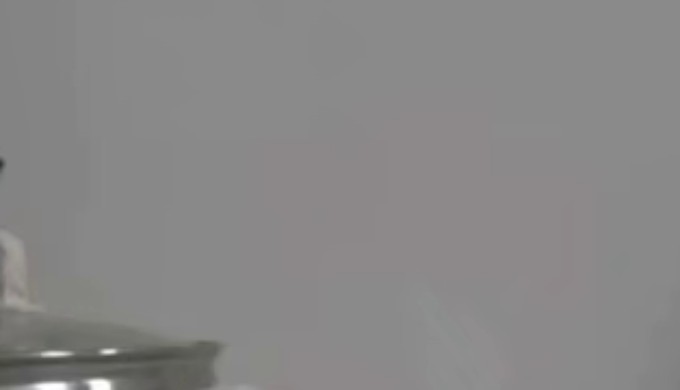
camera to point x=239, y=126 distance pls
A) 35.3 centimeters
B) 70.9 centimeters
B) 70.9 centimeters
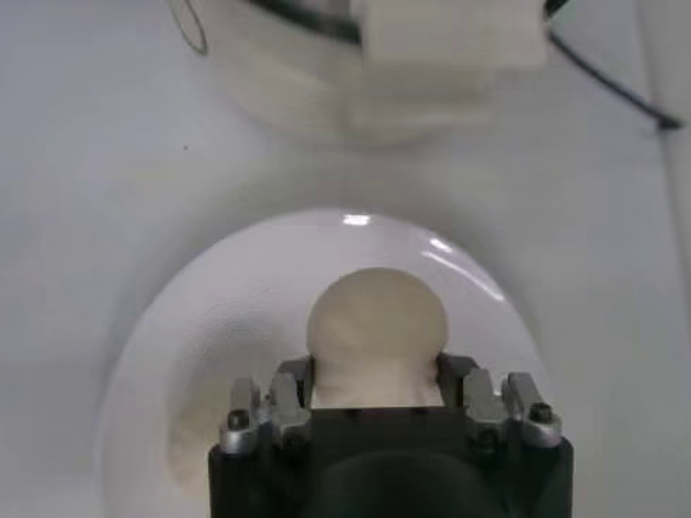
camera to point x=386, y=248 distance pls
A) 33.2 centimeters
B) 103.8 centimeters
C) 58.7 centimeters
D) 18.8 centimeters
A) 33.2 centimeters
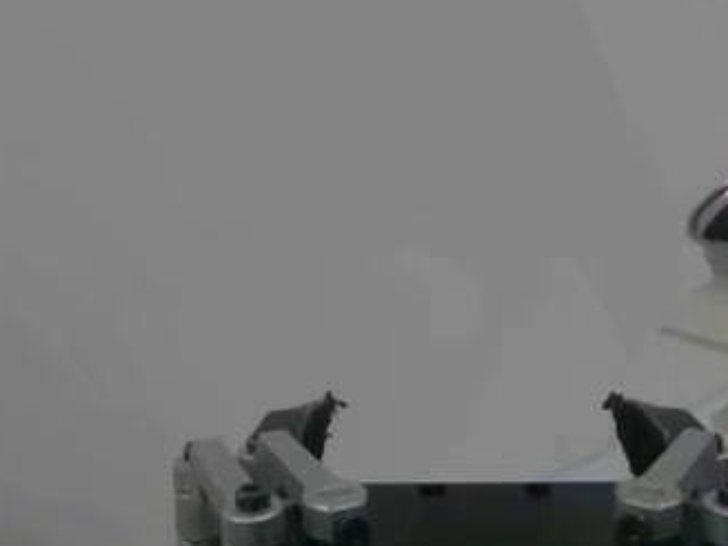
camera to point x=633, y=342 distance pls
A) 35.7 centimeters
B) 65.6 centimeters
B) 65.6 centimeters
